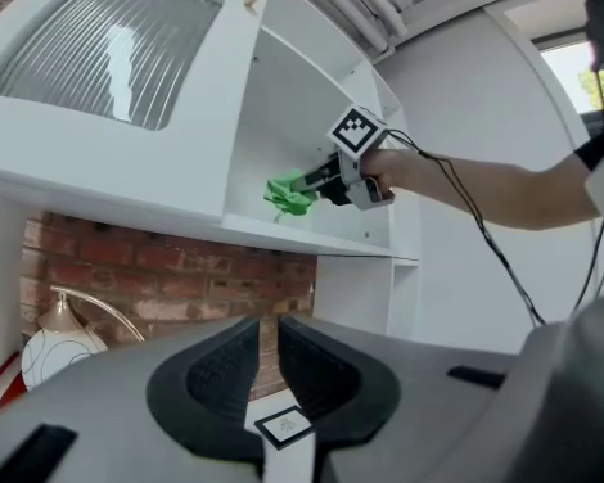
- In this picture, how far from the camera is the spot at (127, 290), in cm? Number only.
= 31.1
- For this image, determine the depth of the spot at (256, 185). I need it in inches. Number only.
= 18.6
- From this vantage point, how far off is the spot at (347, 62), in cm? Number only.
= 50.8
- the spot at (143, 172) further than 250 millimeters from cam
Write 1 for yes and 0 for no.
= 0
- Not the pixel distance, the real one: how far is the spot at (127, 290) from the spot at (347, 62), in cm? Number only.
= 92.4
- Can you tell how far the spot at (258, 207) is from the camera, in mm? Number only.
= 478
